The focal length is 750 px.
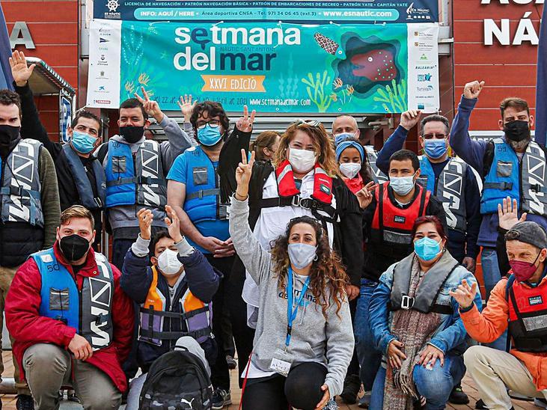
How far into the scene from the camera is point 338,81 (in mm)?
8589

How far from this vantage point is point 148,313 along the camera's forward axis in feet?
14.9

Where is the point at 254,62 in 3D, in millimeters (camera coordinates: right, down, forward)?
(-215, -1633, 8607)

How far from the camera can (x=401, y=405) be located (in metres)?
4.53

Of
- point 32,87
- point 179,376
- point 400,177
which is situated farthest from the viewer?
point 32,87

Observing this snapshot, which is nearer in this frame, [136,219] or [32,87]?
[136,219]

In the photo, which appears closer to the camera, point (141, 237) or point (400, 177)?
point (141, 237)

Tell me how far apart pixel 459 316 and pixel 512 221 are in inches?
33.3

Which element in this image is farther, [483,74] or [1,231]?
[483,74]

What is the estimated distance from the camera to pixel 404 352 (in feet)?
15.1

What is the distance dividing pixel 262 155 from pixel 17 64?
5.98 ft

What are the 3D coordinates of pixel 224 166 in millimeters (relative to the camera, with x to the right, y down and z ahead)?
(-329, -261, 5078)

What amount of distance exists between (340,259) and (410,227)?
87 cm

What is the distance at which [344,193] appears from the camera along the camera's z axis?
476 cm

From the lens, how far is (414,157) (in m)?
5.28

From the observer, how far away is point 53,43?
28.9ft

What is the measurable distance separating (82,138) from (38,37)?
390cm

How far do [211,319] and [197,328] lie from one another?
0.18 m

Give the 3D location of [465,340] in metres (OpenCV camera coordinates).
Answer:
(1.21, 0.85, 4.76)

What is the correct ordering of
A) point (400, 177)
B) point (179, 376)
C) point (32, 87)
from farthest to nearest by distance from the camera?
point (32, 87)
point (400, 177)
point (179, 376)

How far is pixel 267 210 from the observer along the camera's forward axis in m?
4.72

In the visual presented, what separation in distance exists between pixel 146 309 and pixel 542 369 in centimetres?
238

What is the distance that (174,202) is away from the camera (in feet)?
17.2
